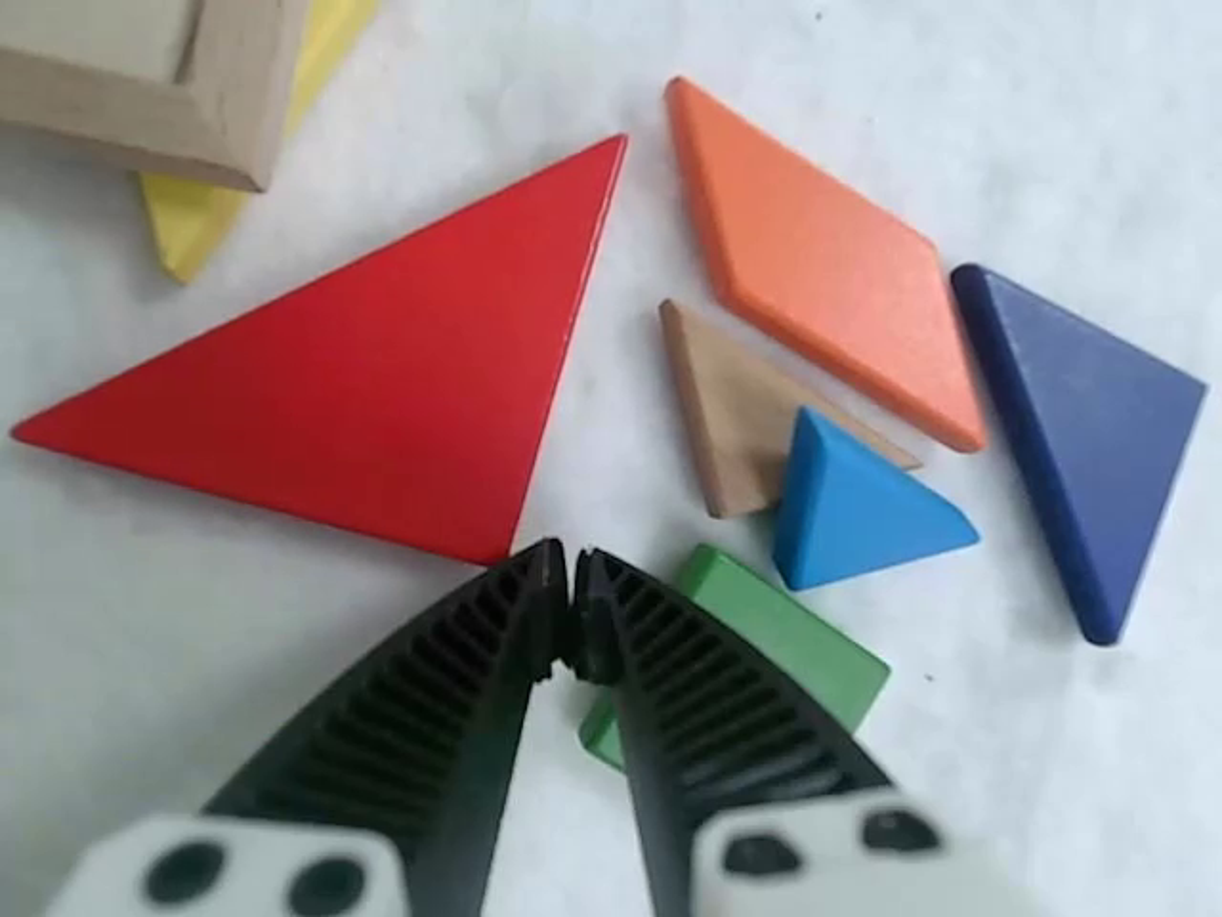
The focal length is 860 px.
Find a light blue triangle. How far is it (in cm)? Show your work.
Position in the image: (852, 507)
Endpoints: (813, 587), (896, 465)
Size in pixels = √((896 − 813)² + (587 − 465)²) = 148 px
Actual size ≈ 2.1 cm
Depth = focal length × actual size ÷ size in pixels = 860 × 2.1 ÷ 148 = 12.2 cm
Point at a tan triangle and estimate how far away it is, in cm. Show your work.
Position in the image: (726, 413)
Endpoints: (710, 511), (793, 380)
Size in pixels = √((793 − 710)² + (511 − 380)²) = 155 px
Actual size ≈ 2.3 cm
Depth = focal length × actual size ÷ size in pixels = 860 × 2.3 ÷ 155 = 12.8 cm
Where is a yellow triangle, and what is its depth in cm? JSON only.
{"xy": [189, 241], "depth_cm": 11.6}
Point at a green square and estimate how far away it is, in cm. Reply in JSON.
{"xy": [793, 648], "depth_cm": 12.4}
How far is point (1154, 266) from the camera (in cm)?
14.6
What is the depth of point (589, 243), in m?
0.12
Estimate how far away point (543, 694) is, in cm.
13.0
